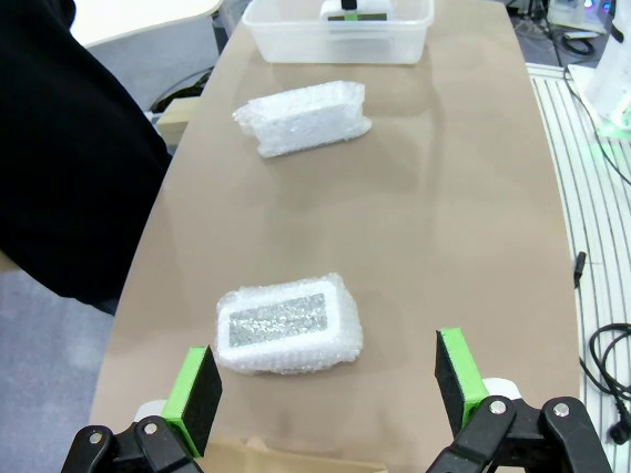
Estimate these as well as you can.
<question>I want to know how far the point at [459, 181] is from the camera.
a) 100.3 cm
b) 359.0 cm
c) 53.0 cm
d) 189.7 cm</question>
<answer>c)</answer>
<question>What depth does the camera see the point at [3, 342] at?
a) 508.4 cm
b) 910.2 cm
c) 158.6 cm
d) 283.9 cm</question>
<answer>c)</answer>
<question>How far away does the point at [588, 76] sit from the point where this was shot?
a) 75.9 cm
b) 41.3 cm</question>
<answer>a)</answer>
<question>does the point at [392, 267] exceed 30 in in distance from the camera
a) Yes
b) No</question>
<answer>b)</answer>
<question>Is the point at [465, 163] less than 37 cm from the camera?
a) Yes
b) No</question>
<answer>b)</answer>
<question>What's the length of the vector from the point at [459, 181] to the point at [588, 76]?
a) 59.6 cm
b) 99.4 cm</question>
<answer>a)</answer>
